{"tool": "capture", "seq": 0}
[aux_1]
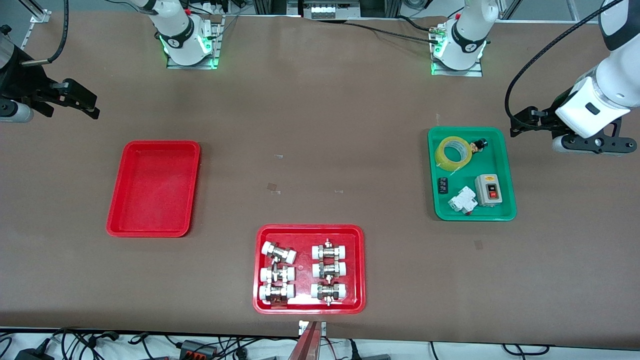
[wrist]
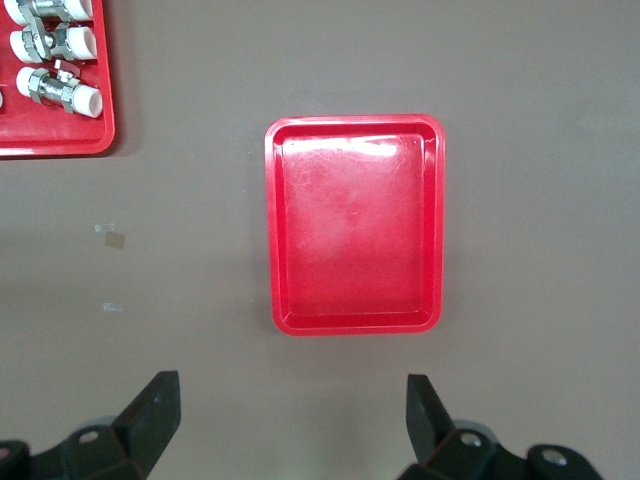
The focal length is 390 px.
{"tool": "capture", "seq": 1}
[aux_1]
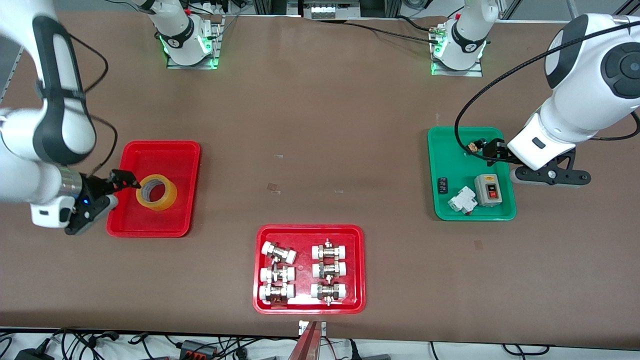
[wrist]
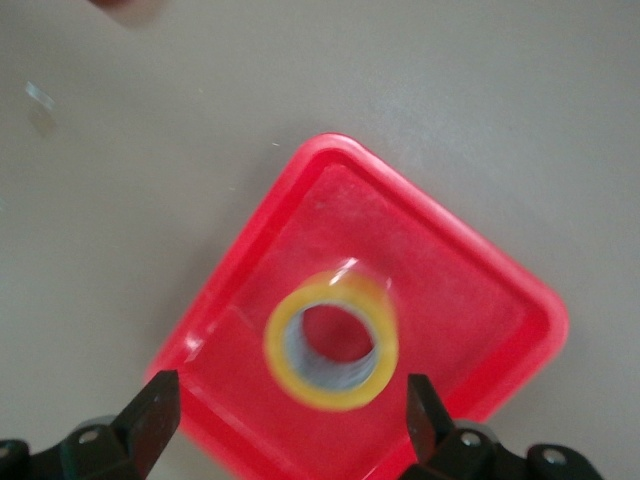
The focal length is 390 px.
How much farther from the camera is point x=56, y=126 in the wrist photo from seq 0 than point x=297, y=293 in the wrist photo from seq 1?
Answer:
26.6 cm
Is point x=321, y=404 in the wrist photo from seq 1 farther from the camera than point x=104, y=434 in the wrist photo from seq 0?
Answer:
yes
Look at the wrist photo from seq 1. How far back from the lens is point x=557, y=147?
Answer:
30.6 cm
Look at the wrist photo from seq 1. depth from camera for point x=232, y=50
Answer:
34.9 cm
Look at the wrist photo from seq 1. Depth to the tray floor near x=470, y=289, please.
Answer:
33.7 cm
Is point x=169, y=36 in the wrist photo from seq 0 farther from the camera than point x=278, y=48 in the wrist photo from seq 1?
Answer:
yes
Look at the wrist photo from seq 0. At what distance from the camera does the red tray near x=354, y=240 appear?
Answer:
61.3 cm
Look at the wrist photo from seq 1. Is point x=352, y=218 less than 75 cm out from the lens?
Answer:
yes
